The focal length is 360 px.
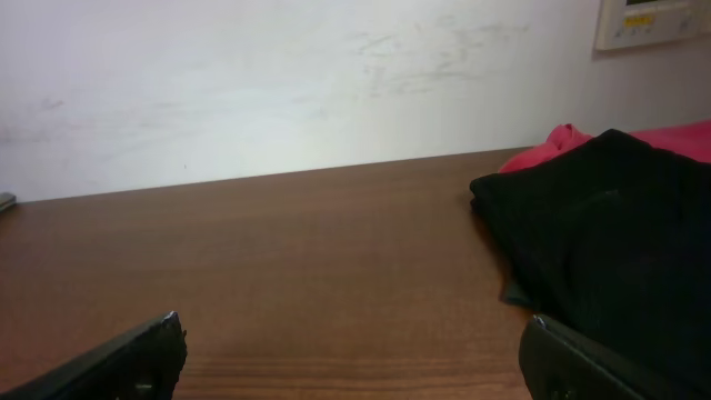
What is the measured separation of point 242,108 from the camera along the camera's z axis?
0.61 metres

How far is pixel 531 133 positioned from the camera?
23.98 inches

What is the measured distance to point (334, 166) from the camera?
0.65 m

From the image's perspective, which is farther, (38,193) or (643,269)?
(38,193)

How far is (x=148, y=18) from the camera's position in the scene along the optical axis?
54.6cm

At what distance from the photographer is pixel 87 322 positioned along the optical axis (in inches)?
14.74

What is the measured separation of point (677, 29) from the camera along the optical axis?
523 mm

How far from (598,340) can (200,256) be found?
42.0 cm

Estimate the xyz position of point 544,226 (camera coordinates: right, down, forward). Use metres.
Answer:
(0.196, 0.028, 0.365)

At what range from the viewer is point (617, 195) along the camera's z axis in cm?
37.5

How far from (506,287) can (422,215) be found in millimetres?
156

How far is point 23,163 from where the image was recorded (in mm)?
670

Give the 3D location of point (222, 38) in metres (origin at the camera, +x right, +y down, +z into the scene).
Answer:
(-0.201, -0.248, 0.555)

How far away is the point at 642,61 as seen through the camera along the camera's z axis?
0.55 m

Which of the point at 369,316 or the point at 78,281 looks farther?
the point at 78,281

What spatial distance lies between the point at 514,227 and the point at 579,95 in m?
0.34

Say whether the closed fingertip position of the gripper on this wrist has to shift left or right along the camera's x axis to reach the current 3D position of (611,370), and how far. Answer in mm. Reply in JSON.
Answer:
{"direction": "right", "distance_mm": 47}

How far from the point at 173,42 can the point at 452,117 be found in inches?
18.20

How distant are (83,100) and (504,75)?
702 mm

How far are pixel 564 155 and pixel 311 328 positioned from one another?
0.39m

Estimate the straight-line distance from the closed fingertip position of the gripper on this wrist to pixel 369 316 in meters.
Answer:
0.25

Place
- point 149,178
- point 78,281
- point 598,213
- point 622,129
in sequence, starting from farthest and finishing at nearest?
point 149,178 > point 622,129 > point 78,281 > point 598,213

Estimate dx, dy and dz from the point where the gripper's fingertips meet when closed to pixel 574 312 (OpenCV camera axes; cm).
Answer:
(16.4, 4.9, 16.8)

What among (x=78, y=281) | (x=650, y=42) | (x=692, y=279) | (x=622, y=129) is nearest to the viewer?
(x=692, y=279)

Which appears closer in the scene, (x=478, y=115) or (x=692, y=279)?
(x=692, y=279)

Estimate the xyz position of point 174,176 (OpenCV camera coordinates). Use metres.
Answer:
(-0.331, -0.042, 0.671)

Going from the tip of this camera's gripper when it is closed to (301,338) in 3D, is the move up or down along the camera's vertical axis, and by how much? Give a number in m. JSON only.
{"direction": "down", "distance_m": 0.089}
